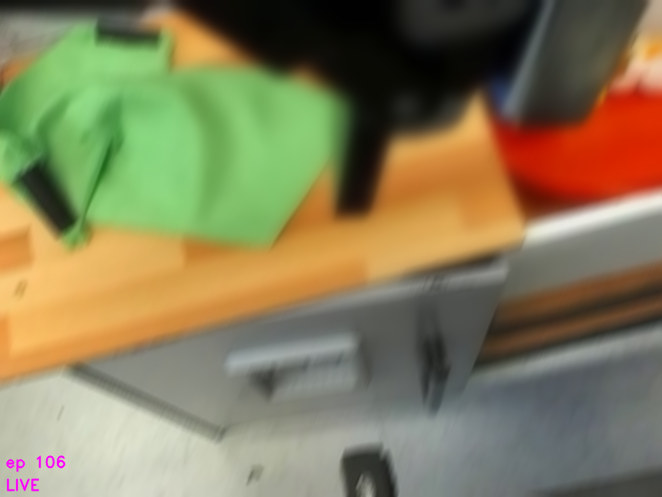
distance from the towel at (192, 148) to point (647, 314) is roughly 664 millimeters
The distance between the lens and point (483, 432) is 1051 millimeters.
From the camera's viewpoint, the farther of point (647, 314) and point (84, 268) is point (647, 314).
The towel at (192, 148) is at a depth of 537 millimeters.
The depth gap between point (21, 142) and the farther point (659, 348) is 543 millimeters.
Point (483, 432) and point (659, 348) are 251 millimeters apart.
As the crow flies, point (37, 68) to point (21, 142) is 66 millimeters.
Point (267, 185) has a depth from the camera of 546 millimeters.
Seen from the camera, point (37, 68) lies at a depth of 561 millimeters.
